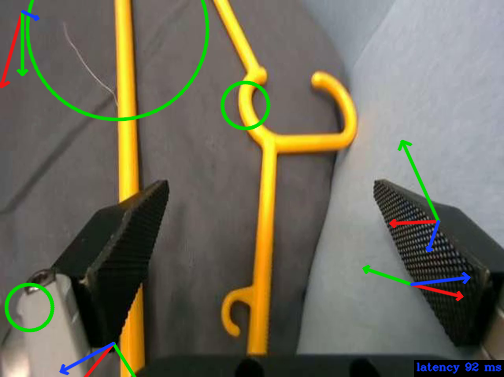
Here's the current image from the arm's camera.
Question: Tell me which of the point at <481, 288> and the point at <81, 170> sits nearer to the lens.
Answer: I'd say the point at <481, 288>.

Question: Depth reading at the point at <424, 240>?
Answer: It's roughly 3.4 in from the lens.

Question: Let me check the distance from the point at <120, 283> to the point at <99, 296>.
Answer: Roughly 0.4 in in a straight line.

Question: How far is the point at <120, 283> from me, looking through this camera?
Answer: 3.2 in.

